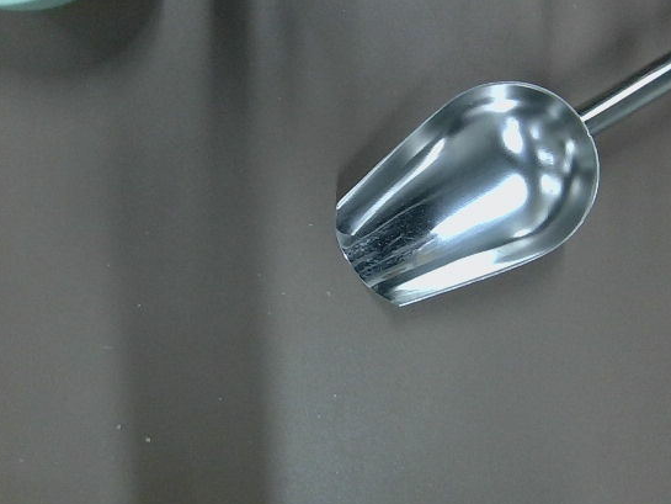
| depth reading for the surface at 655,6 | 32.8 cm. |
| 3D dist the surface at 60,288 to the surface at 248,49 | 18.2 cm. |
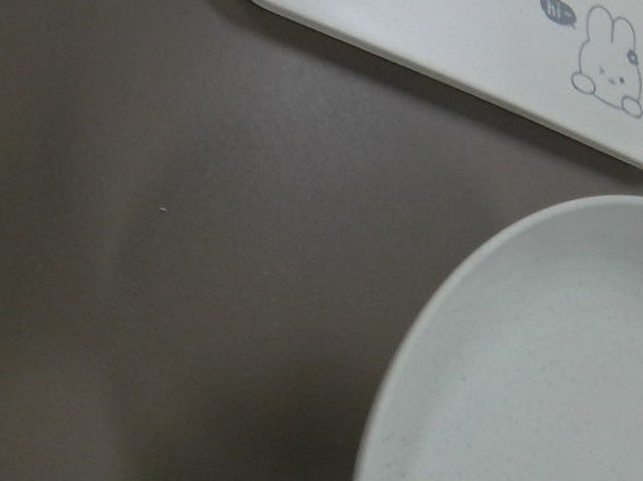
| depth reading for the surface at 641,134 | 37.0 cm. |
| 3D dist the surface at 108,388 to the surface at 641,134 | 33.1 cm. |
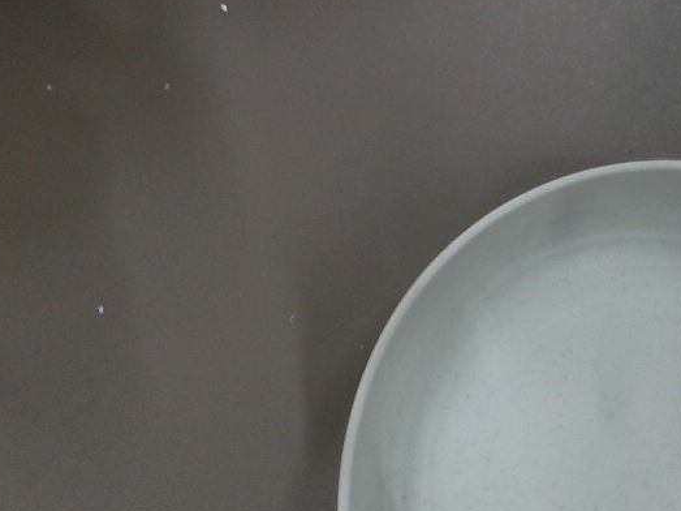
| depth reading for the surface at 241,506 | 18.8 cm. |
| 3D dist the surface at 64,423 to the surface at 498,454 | 13.5 cm. |
